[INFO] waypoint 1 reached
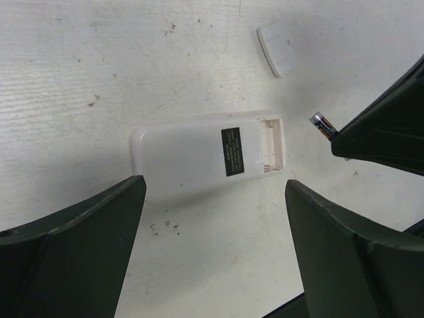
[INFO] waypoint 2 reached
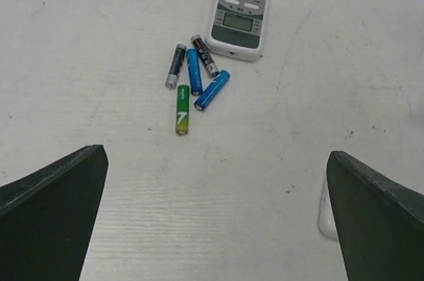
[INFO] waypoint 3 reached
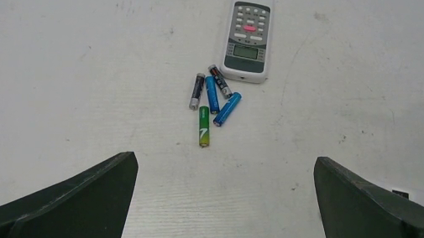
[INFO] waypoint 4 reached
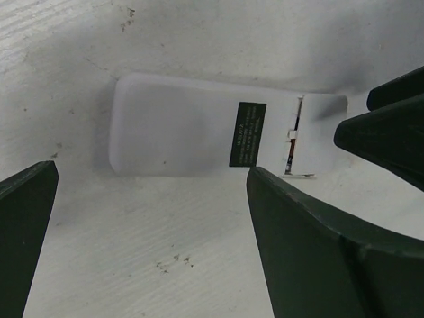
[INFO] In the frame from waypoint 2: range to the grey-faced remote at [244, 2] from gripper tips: 27.2 centimetres
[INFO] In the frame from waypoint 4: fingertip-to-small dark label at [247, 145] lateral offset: Right by 5.2 centimetres
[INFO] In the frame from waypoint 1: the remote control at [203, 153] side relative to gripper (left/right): Left
